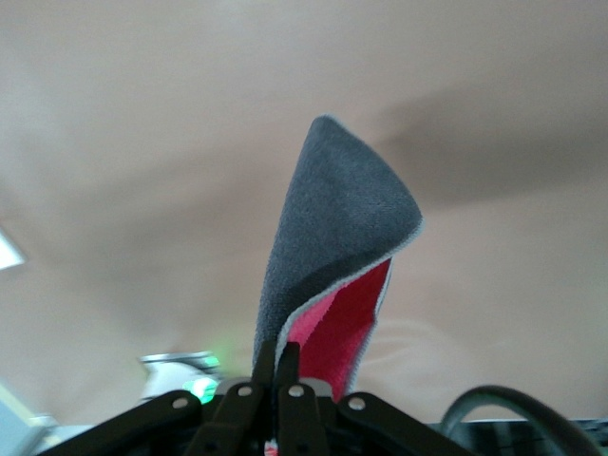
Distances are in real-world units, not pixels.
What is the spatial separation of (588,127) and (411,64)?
0.760ft

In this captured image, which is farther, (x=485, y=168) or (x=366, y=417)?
(x=485, y=168)

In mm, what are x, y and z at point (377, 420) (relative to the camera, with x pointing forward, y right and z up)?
(101, 20, -53)

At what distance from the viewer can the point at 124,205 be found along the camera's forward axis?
26.14 inches

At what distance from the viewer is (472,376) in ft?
2.298

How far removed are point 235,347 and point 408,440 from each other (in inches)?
29.89

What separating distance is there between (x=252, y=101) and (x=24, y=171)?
1.563 feet

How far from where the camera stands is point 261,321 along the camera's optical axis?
0.537 feet

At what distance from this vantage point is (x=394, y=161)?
52.1 centimetres

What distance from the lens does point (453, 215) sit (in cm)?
54.4

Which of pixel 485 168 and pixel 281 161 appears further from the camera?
pixel 281 161

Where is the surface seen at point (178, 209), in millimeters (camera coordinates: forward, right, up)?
(642, -225, 35)

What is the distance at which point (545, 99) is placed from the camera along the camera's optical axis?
0.444 meters

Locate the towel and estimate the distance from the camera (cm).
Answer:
[335, 215], 21.5 cm

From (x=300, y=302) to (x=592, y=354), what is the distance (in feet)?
2.263

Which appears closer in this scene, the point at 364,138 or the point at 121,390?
the point at 364,138

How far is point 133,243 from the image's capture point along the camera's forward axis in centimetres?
70.7

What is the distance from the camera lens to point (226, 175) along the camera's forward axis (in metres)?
0.588
